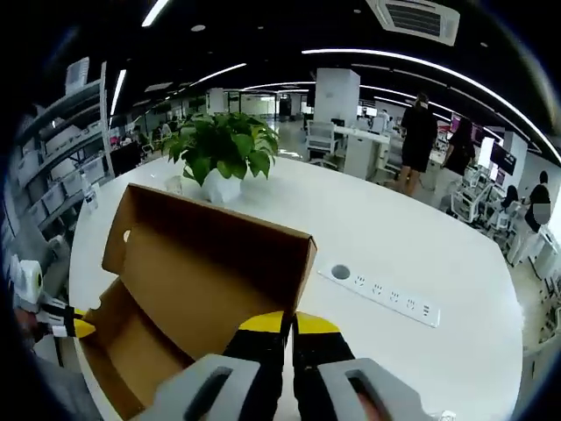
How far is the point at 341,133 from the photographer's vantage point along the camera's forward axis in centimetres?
286.1

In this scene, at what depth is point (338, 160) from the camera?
3149 millimetres

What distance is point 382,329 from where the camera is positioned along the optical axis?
0.262 m

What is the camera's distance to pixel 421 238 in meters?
0.480

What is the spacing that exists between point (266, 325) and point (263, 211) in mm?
483

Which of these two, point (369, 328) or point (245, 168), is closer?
point (369, 328)

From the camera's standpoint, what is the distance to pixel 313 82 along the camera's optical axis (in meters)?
4.332

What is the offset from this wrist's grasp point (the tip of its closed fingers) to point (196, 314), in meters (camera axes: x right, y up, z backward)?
(-0.108, -0.038, -0.033)

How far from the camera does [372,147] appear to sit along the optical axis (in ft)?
8.467

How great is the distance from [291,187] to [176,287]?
59.4 cm

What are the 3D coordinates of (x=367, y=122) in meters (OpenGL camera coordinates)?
(2.213, 2.885, -4.302)

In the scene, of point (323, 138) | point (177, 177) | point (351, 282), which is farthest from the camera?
point (323, 138)

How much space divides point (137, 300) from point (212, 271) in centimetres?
15.1

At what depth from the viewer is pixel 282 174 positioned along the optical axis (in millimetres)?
818

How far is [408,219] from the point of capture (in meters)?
0.563

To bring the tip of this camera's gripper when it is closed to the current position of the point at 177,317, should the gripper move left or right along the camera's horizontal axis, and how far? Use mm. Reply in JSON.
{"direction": "left", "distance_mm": 138}

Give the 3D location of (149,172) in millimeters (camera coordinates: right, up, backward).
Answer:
(-910, 344, -924)

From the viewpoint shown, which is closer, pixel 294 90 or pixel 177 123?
pixel 177 123

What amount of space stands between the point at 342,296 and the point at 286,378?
0.186 metres

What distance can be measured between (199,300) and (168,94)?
22.353 feet

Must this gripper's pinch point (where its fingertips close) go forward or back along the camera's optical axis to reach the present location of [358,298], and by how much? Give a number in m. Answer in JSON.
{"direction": "forward", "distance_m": 0.193}

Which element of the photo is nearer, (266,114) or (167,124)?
(167,124)

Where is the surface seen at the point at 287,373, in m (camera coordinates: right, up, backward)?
(-0.001, -0.216, -0.207)

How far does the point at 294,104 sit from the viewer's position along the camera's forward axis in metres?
4.997

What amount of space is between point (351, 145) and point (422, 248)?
268.8 centimetres

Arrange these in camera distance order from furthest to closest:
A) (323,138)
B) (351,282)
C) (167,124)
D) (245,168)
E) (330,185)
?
(167,124) > (323,138) > (330,185) > (245,168) > (351,282)

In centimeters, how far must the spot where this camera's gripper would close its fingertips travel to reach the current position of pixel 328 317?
20.1
